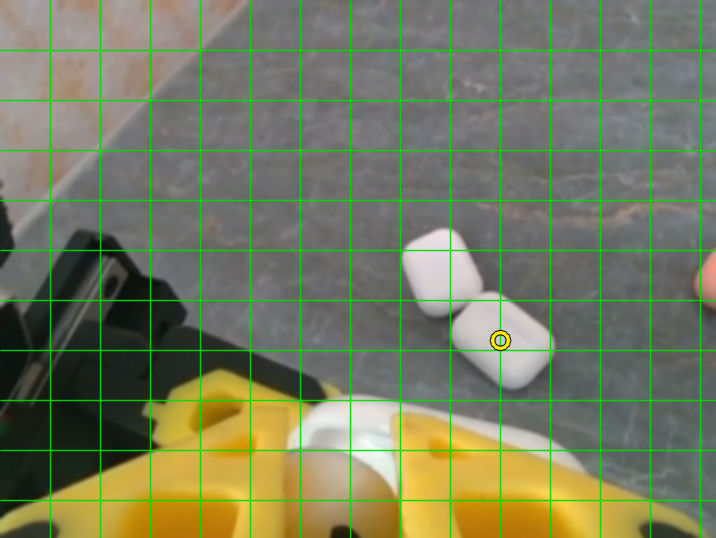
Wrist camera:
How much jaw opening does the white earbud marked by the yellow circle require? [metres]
0.057 meters wide.
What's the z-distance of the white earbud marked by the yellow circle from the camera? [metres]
The depth is 0.426 meters.
